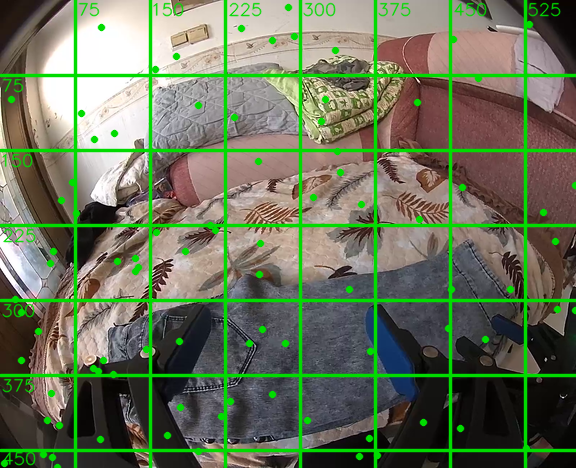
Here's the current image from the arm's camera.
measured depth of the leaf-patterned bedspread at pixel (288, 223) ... 48.9 cm
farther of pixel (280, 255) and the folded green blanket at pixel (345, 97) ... the folded green blanket at pixel (345, 97)
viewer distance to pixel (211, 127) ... 61.7 cm
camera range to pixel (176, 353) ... 7.2 cm
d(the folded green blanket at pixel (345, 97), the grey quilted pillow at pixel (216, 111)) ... 41.9 cm
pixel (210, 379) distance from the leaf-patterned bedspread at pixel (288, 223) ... 35.5 cm
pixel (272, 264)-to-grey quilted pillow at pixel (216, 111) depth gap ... 19.5 cm
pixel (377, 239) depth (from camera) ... 40.4 cm
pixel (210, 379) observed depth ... 22.7 cm
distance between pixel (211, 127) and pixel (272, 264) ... 52.1 cm
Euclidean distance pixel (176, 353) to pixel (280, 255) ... 35.6 cm
